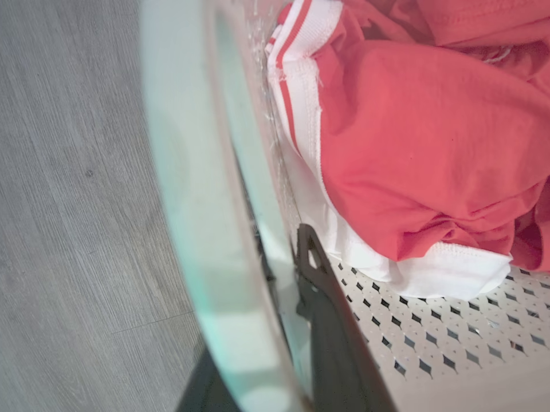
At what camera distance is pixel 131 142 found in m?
0.382

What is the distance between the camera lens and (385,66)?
0.118m

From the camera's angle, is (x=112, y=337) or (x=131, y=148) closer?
(x=131, y=148)

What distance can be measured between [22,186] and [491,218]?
1.713 ft

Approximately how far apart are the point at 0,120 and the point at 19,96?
0.042m

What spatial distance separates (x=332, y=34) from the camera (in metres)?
0.117

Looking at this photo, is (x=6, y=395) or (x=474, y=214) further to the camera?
(x=6, y=395)

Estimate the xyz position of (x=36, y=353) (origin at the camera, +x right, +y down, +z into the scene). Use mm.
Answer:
(-364, 227, 438)

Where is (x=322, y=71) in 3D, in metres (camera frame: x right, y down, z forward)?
(0.021, -0.061, 0.122)

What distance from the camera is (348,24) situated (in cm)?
12.3

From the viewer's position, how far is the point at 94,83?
1.204 feet

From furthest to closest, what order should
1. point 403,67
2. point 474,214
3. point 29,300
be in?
point 29,300 → point 474,214 → point 403,67

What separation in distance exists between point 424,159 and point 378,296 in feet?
0.309

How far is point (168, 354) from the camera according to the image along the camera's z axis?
442 millimetres

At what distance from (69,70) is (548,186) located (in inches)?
19.86

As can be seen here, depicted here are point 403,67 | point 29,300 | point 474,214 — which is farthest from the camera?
point 29,300

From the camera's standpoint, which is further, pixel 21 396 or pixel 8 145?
pixel 21 396

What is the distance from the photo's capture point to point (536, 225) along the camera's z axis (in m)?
0.156

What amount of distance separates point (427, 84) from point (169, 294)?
419mm

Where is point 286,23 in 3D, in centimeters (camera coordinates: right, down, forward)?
(0.4, -7.3, 10.8)

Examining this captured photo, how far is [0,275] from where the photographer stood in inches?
16.13

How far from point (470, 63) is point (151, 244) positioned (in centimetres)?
41.0

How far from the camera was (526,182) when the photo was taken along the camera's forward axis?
12.6cm
